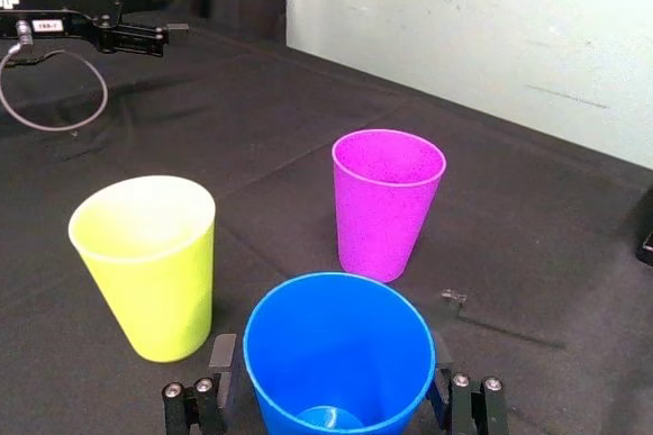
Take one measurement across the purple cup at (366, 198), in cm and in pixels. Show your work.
Real size ≈ 5.3 cm
Edge pixels: (335, 188), (425, 218)
Size in the image = sqrt((425 - 335)^2 + (218 - 188)^2) = 95 px
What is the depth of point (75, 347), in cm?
23.8
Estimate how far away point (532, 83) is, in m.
0.691
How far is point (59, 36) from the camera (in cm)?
36.7
